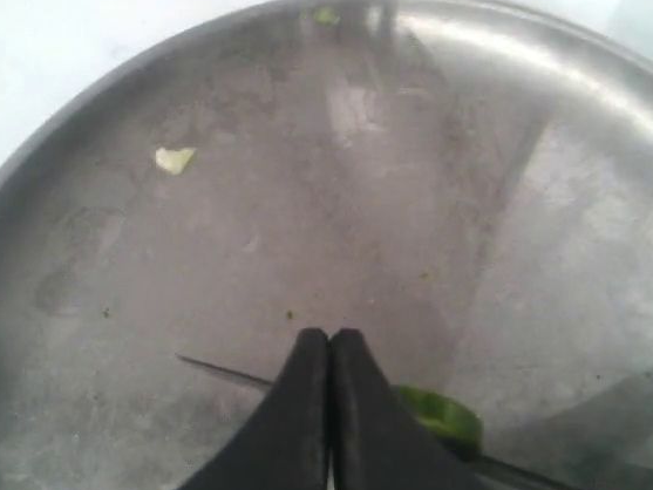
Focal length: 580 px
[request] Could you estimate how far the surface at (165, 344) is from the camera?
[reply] 149 millimeters
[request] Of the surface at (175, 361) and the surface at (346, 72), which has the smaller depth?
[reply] the surface at (175, 361)
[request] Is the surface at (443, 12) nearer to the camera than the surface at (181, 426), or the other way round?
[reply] the surface at (181, 426)
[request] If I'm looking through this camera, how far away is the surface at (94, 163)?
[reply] 160 millimeters
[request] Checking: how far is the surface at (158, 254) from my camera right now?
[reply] 156 millimeters
